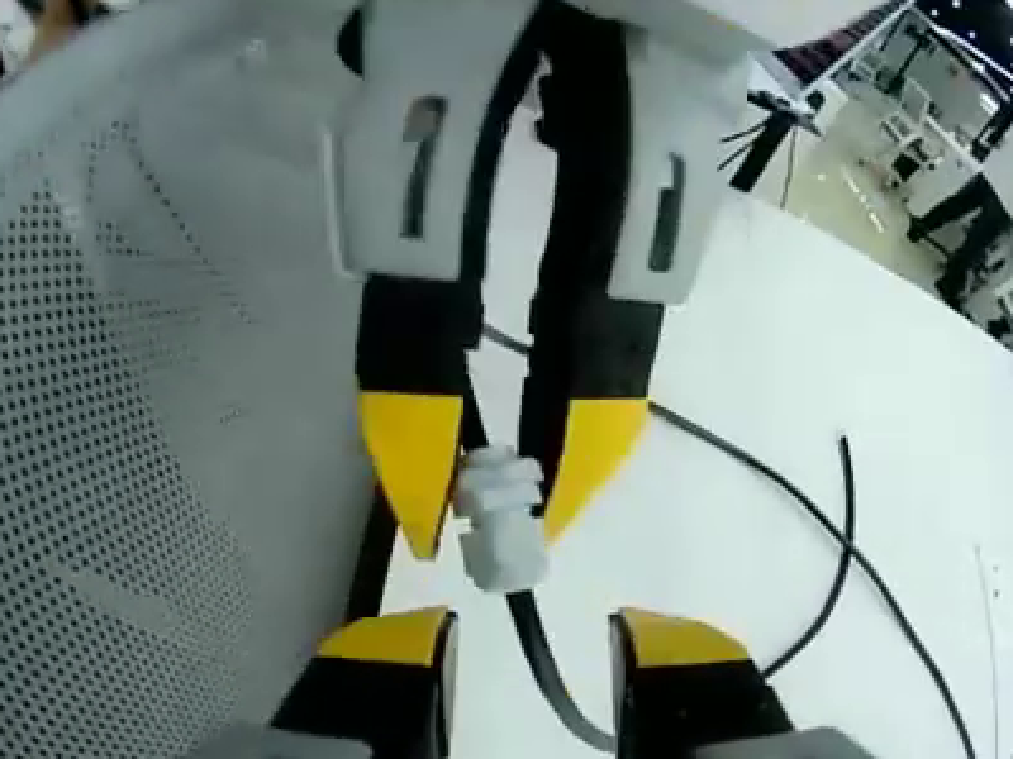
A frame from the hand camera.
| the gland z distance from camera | 11cm |
